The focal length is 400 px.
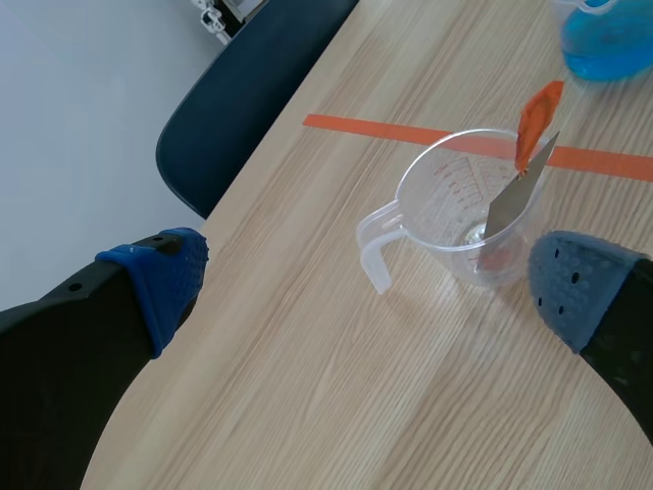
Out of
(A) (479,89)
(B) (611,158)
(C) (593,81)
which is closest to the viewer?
(B) (611,158)

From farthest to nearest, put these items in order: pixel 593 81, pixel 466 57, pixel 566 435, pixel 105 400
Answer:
pixel 466 57 → pixel 593 81 → pixel 566 435 → pixel 105 400

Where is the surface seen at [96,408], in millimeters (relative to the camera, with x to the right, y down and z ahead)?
(-45, 30, 77)

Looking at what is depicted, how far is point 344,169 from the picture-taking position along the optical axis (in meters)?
0.464

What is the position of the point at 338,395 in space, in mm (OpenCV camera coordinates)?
(7, 119, 333)

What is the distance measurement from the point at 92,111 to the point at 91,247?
42.1cm

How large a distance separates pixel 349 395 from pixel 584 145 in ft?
0.906

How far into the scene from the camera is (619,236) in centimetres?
27.3

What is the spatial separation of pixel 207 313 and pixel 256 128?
0.335 m

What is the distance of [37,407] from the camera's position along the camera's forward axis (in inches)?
2.52

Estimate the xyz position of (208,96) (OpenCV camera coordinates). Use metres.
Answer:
(-0.193, -0.248, 0.635)

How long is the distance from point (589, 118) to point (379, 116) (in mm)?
219

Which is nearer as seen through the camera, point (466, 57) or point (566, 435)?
point (566, 435)

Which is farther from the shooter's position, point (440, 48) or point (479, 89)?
point (440, 48)

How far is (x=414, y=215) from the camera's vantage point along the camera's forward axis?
0.968 feet

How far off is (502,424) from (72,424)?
0.258 m

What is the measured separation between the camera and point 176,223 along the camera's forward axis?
128.1 centimetres

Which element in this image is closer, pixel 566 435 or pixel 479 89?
pixel 566 435

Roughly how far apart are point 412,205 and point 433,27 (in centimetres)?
32.8

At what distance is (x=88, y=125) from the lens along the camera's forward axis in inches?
43.86

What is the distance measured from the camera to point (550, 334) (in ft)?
0.881

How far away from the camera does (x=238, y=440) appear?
1.198 ft

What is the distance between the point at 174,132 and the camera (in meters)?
0.618
